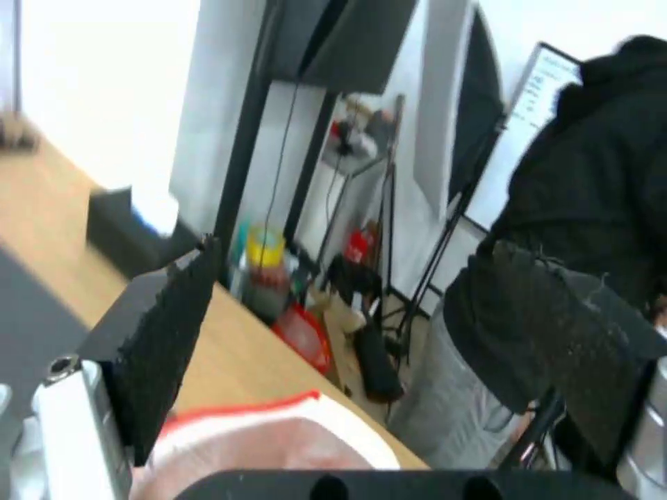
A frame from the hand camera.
Q: From this vantage point, how far off is the spot at pixel (190,271)?
A: 10.2 centimetres
Q: Give me the range from the camera to the spot at pixel (229,67).
A: 83.9 centimetres
Q: What distance is the spot at pixel (451,146) from the camera at?
A: 139.2 centimetres
Q: Report the point-to-point distance between the spot at pixel (427,223) and the spot at pixel (451,146).
A: 129.6 centimetres
Q: Q: distance between the spot at pixel (639,125) and the spot at pixel (229,67)?
A: 85.8 centimetres
Q: 50 centimetres — is the spot at pixel (83,41) closer than that to the camera? Write 1 for yes and 0 for no.
A: 0
Q: i need the depth for the spot at pixel (190,303)
A: 10.1 centimetres
